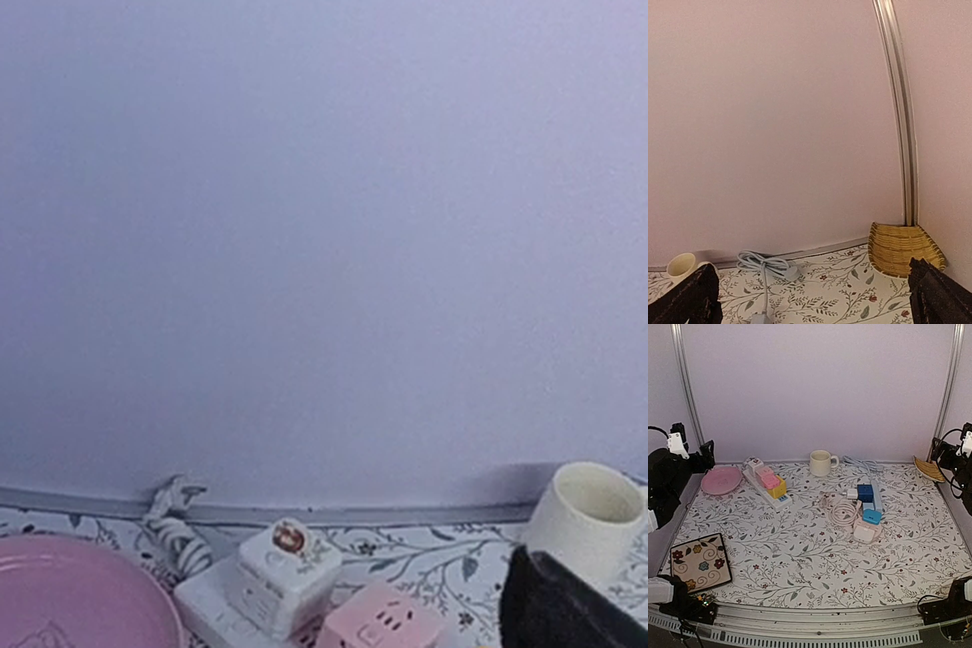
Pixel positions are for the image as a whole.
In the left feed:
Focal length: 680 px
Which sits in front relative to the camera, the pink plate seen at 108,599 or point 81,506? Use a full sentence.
Of the pink plate seen at 108,599 and point 81,506, nearest the camera position is the pink plate seen at 108,599.
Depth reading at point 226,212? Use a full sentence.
The range from the camera to point 226,212 is 499 mm.
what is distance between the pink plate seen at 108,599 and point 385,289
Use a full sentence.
The segment joining the pink plate seen at 108,599 and point 385,289 has a length of 324 mm.
